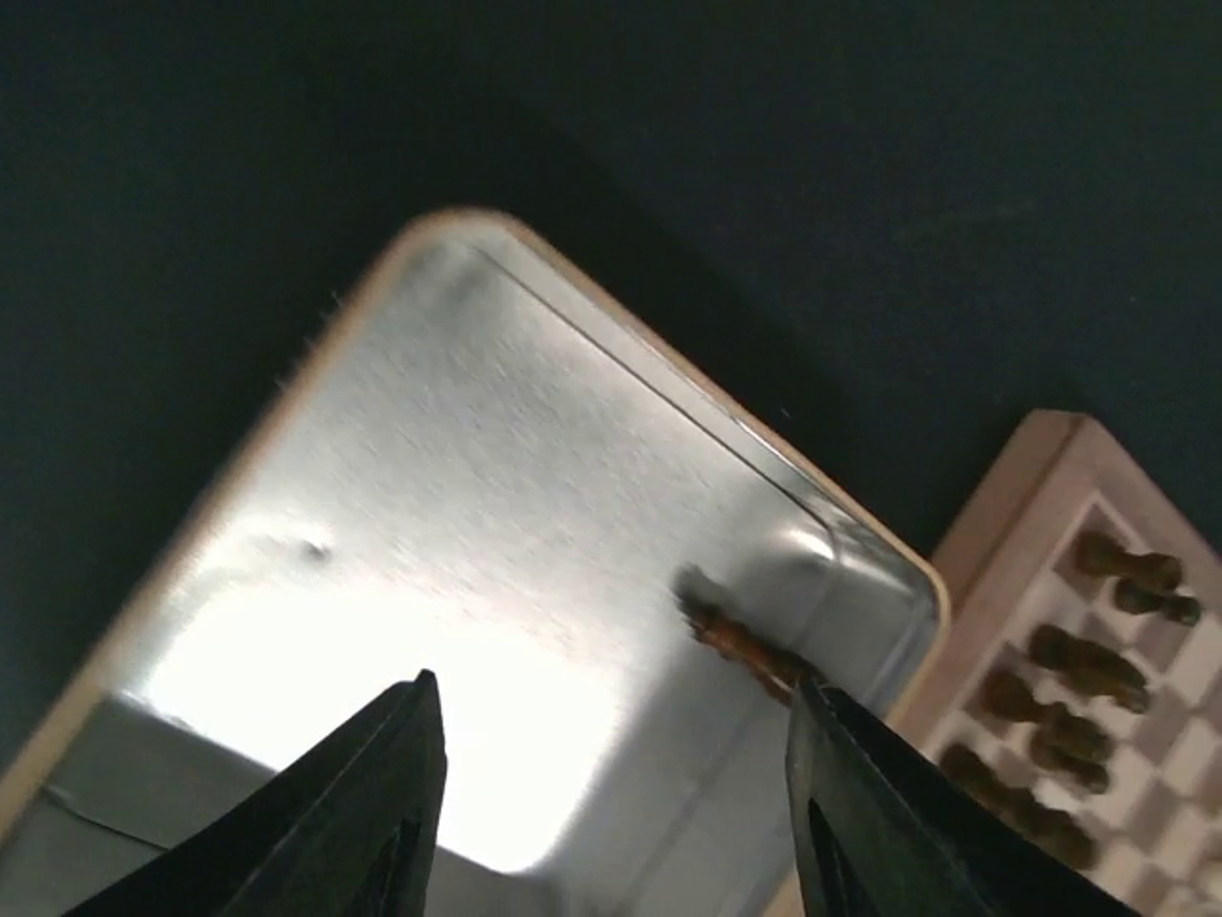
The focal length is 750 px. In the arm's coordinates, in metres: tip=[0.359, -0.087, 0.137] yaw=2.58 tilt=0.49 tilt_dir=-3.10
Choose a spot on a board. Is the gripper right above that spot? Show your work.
Board: pixel (1062, 478)
Spot straight below the gripper: (438, 503)
Error right in the image ≈ 0.214 m
Error up in the image ≈ -0.001 m
Image right, in the arm's axes = (cos(yaw), sin(yaw)) = (cos(2.58), sin(2.58)) = (-0.846, 0.533)
Image up, in the arm's axes = (-sin(yaw), cos(yaw)) = (-0.533, -0.846)
Move = error right * image right + error up * image up = 0.214 * (-0.846, 0.533) + (-0.001) * (-0.533, -0.846) = (-0.181, 0.115) m
Target = tip + move = (0.359, -0.087) + (-0.181, 0.115) = (0.178, 0.028) m
Length of the move = sqrt((-0.181)^2 + 0.115^2) = 0.214 m
Lined up (within 0.02 m)? 0.214 >= 0.02, so no
